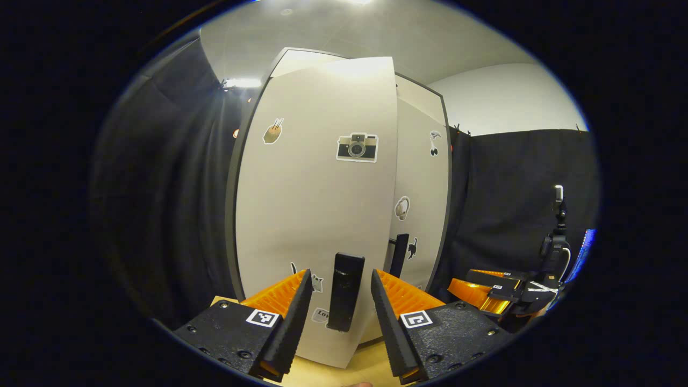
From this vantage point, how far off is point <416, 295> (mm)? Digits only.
92
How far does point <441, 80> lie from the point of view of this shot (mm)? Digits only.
1558
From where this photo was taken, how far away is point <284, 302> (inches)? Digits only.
3.4
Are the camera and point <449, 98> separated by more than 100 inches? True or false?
false
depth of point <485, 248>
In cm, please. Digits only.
47.8
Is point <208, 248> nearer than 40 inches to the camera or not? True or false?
true
